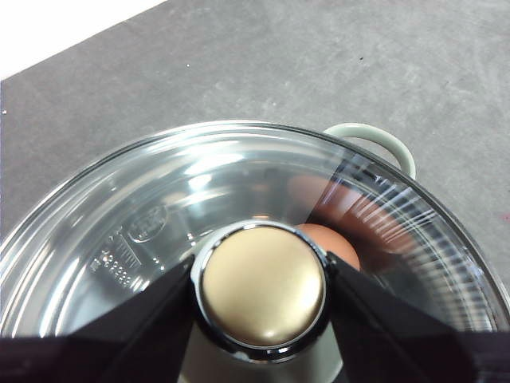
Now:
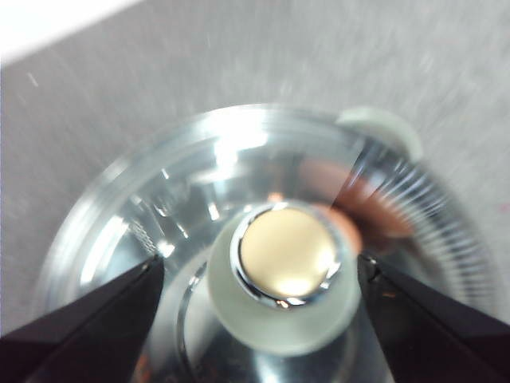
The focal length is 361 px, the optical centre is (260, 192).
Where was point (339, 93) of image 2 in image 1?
[325, 108]
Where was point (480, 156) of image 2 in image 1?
[476, 165]
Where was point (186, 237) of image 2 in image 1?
[162, 269]
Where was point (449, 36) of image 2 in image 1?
[433, 46]
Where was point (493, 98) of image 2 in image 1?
[483, 105]
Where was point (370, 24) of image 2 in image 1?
[352, 38]
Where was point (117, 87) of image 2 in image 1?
[91, 112]
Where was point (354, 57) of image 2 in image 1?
[337, 70]
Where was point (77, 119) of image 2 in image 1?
[48, 146]
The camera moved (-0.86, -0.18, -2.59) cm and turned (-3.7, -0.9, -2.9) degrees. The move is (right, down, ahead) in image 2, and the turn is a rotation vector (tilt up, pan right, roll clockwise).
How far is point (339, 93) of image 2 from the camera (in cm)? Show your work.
In image 1: (325, 108)
Lens distortion: small
With the camera's turn undone = (325, 108) rotated by (3.7, 0.9, 2.9) degrees = (337, 86)
Shift in y = 86 - 93 = -7 px, too small to triangulate
Depth by eye ~ 44.6 cm
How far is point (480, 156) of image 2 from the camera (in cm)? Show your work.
In image 1: (476, 165)
Lens distortion: small
With the camera's turn undone = (476, 165) rotated by (3.7, 0.9, 2.9) degrees = (487, 152)
Shift in x = 487 - 480 = 7 px, too small to triangulate
Depth by eye ~ 40.6 cm
